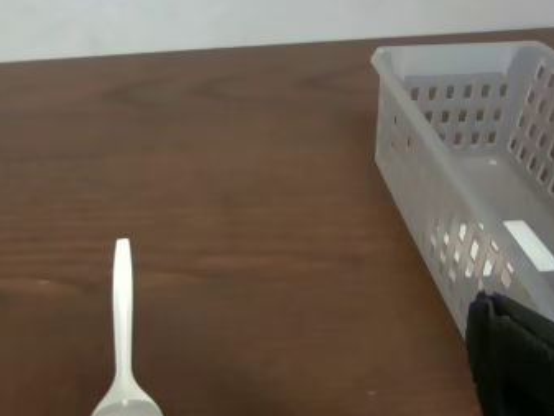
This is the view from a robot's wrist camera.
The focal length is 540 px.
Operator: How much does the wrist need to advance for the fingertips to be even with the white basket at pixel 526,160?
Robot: Roughly 27.0 centimeters ahead of the tips.
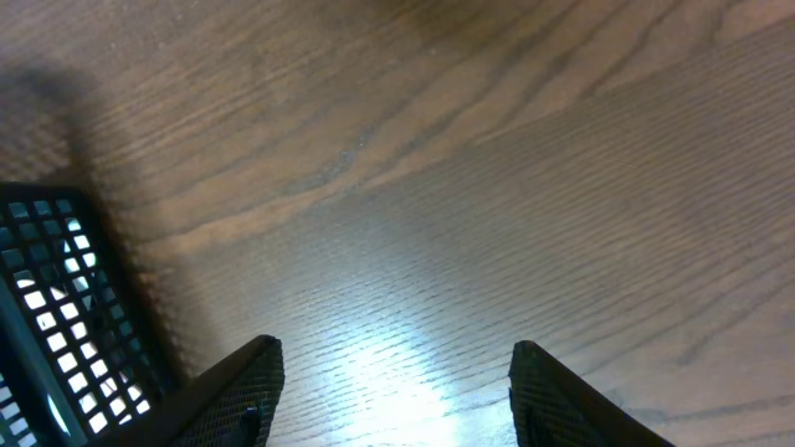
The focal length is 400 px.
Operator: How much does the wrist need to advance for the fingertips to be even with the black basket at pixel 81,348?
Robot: Roughly 9.9 centimeters ahead of the tips.
